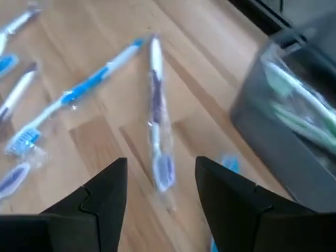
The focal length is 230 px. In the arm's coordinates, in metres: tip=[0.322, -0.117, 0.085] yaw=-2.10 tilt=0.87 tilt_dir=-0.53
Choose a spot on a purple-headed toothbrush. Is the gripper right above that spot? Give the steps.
Purple-headed toothbrush: at (158, 133)
Where the gripper would land: (156, 201)
Gap right in the picture ≈ 0.002 m
Gap up in the picture ≈ 0.062 m
Picture right, in the arm's axes = (cos(yaw), sin(yaw)) = (cos(-2.10), sin(-2.10)) = (-0.505, -0.863)
Picture up, in the arm's axes = (-sin(yaw), cos(yaw)) = (0.863, -0.505)
Move = gap right × picture right + gap up × picture up = 0.002 × (-0.505, -0.863) + 0.062 × (0.863, -0.505) = (0.052, -0.033) m
Goal = tip + move = (0.322, -0.117) + (0.052, -0.033) = (0.374, -0.150) m
Distance to move = √(0.052² + (-0.033)²) = 0.062 m
Lined up (within 0.02 m)? 0.062 ≥ 0.02, so no
